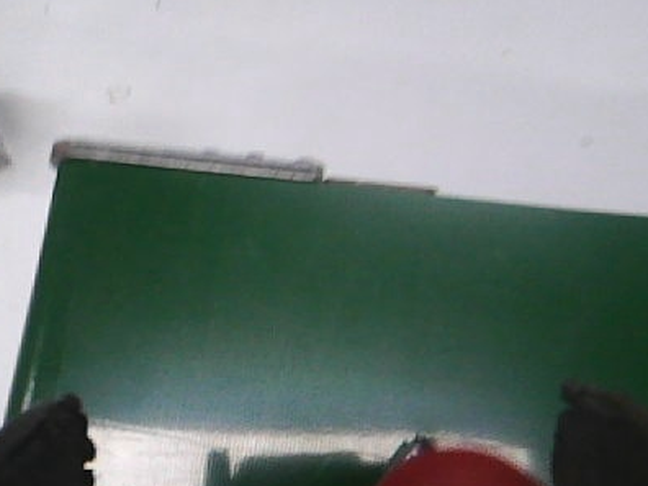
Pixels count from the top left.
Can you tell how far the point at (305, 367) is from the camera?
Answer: 0.217 m
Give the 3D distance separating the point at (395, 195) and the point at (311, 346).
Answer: 0.049 m
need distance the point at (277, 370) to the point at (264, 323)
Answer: 0.014 m
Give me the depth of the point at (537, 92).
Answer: 0.312 m
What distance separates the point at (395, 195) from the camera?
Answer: 0.228 m
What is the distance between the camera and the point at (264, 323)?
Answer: 0.220 m
